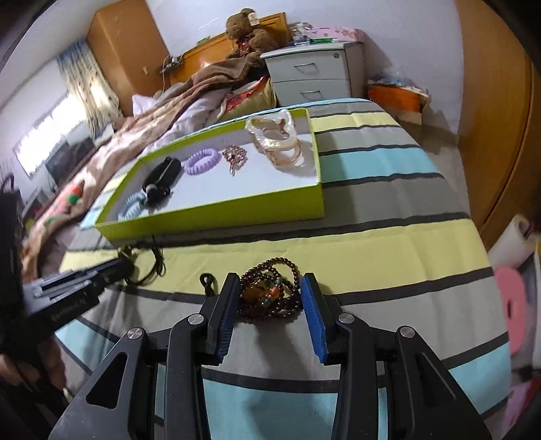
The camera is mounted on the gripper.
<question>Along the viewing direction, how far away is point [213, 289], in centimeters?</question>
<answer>14.2 centimeters</answer>
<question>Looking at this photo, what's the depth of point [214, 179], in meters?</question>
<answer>0.227 meters</answer>
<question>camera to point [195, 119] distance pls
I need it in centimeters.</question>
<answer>67.0 centimeters</answer>
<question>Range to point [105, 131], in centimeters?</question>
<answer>173.0 centimeters</answer>
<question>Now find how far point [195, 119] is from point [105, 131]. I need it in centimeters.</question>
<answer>214.6 centimeters</answer>
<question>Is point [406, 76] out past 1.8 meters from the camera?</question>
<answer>No</answer>
